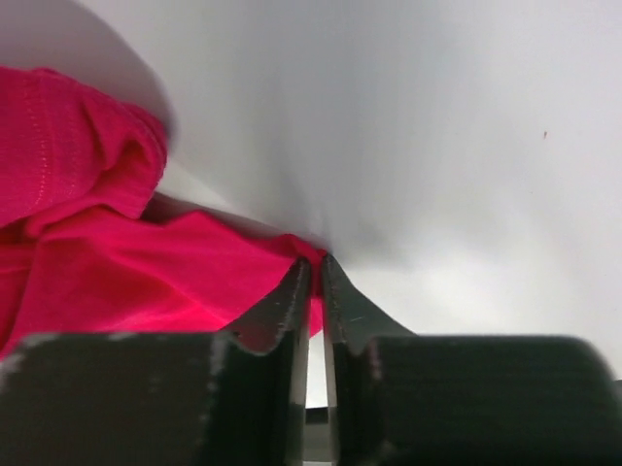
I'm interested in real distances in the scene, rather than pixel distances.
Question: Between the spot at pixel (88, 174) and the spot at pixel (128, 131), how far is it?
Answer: 2.0cm.

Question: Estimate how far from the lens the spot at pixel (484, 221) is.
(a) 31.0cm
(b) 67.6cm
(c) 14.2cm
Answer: (c) 14.2cm

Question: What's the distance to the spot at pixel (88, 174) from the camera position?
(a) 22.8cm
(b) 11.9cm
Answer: (b) 11.9cm

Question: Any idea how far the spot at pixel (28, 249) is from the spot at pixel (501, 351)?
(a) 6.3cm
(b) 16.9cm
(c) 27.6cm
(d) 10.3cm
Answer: (b) 16.9cm

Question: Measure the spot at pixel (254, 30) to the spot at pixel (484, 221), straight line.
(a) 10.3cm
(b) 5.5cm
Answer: (a) 10.3cm

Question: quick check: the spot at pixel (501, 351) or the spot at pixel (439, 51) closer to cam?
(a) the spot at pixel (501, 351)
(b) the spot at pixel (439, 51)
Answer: (a) the spot at pixel (501, 351)

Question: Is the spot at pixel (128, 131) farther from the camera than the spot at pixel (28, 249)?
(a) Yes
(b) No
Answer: (b) No

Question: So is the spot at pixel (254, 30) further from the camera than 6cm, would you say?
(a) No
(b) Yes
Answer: (b) Yes

